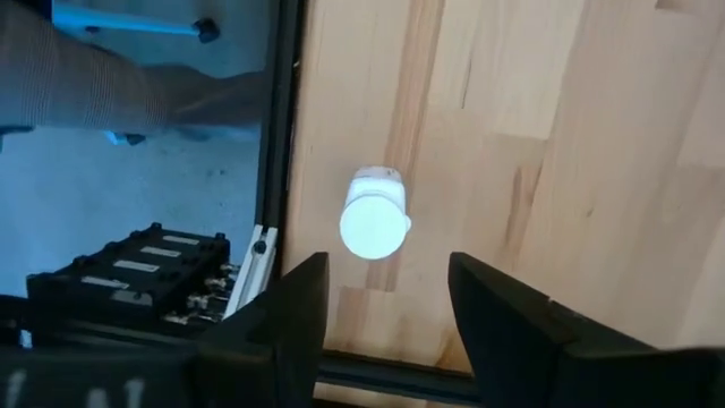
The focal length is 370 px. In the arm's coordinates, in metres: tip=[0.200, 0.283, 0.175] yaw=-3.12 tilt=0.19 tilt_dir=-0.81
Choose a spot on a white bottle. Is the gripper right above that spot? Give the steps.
White bottle: pixel (374, 220)
Going straight down, the gripper lands at: (405, 188)
Gap right in the image ≈ -0.017 m
Gap up in the image ≈ -0.016 m
Image right, in the arm's axes = (cos(yaw), sin(yaw)) = (cos(-3.12), sin(-3.12)) = (-1.000, -0.022)
Image up, in the arm's axes = (-sin(yaw), cos(yaw)) = (0.022, -1.000)
Move = gap right × image right + gap up × image up = -0.017 × (-1.000, -0.022) + (-0.016) × (0.022, -1.000) = (0.017, 0.016) m
Goal = tip + move = (0.200, 0.283) + (0.017, 0.016) = (0.217, 0.299) m
Length of the move = √(0.017² + 0.016²) = 0.023 m
Lined up (within 0.02 m)? 0.023 ≥ 0.02, so no
